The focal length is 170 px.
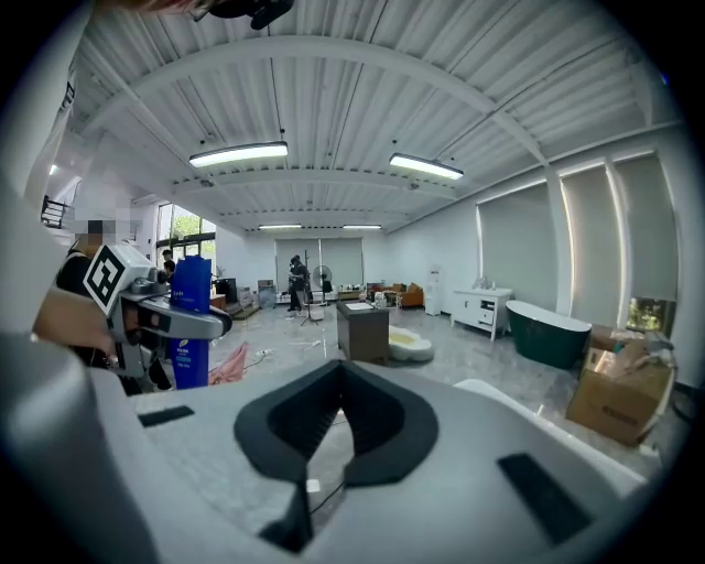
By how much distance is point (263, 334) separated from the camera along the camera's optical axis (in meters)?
3.328

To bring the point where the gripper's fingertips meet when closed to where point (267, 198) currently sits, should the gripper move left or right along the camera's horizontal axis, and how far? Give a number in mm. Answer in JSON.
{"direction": "left", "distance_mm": 1895}

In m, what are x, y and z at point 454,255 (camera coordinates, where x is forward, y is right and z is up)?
(3.763, 2.725, 0.656)

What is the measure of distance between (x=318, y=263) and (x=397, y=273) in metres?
3.097

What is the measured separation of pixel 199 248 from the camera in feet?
18.347

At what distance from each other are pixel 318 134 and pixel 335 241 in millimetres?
4717

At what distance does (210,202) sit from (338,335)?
4.173m

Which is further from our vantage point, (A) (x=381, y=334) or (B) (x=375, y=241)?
(B) (x=375, y=241)

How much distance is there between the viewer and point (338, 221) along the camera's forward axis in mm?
5534

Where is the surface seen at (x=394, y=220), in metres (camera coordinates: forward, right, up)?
(5.114, 1.560, 1.952)

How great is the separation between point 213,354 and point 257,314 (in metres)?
2.801

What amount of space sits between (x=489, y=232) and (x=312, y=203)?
4.243 metres

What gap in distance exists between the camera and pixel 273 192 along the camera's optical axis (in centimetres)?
324.4

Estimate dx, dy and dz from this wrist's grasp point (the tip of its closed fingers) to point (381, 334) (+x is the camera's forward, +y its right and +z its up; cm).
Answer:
(189.5, 44.2, -61.7)

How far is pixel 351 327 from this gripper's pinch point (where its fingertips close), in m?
1.865

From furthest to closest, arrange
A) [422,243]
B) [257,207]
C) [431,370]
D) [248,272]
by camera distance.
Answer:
1. [248,272]
2. [422,243]
3. [257,207]
4. [431,370]

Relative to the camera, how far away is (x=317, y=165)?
97.25 inches

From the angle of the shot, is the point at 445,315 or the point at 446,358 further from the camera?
the point at 445,315

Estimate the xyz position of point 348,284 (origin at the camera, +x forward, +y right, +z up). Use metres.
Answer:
(6.659, 0.070, -0.157)

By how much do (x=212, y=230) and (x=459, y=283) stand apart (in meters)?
8.925

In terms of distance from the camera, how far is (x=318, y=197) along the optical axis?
12.287 feet

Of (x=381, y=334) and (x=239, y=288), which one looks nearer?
(x=381, y=334)

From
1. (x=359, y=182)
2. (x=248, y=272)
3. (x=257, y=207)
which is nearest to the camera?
(x=359, y=182)

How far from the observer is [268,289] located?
19.309ft

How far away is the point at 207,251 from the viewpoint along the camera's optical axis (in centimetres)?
569.7

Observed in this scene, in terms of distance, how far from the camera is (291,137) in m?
1.742

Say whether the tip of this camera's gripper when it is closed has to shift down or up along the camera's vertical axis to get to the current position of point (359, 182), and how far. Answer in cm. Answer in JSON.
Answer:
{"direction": "up", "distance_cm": 182.9}
